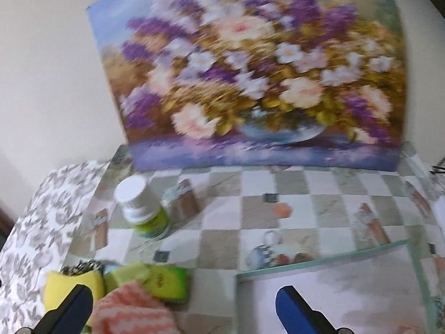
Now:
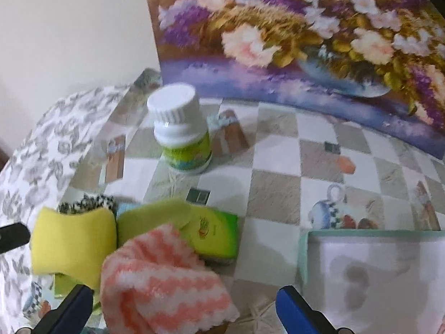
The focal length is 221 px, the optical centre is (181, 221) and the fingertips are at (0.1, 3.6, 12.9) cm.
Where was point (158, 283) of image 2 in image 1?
[125, 316]
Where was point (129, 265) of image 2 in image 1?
[107, 306]
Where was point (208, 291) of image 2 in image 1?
[157, 320]
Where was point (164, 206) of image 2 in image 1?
[132, 267]
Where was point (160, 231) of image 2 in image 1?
[129, 285]
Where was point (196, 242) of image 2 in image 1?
[155, 290]
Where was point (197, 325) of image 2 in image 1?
out of view
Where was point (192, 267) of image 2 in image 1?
[152, 306]
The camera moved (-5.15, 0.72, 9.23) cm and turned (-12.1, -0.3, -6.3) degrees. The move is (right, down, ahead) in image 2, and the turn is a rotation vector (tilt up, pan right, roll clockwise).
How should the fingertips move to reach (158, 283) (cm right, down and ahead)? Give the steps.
In image 1: (125, 316)
Lens distortion: too large to triangulate
Estimated depth ~ 11.9 cm
Right of the camera ~ -1.3 cm
Down from the camera ~ 3.5 cm
From the fingertips = (right, down, depth) - fingertips = (-1.3, 3.5, 11.9) - (0.1, 3.6, 12.9) = (-1.4, -0.1, -1.0) cm
Between the fingers? yes
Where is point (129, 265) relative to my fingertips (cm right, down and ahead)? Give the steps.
In image 1: (107, 306)
Lens distortion: too large to triangulate
Estimated depth ~ 12.7 cm
Right of the camera = (x - centre x) * depth / focal length = (129 - 181) * 12.7 / 221 = -3.0 cm
Down from the camera = (y - centre y) * depth / focal length = (265 - 221) * 12.7 / 221 = 2.5 cm
From the fingertips = (right, down, depth) - fingertips = (-3.0, 2.5, 12.7) - (0.1, 3.6, 12.9) = (-3.1, -1.1, -0.2) cm
Between the fingers? maybe
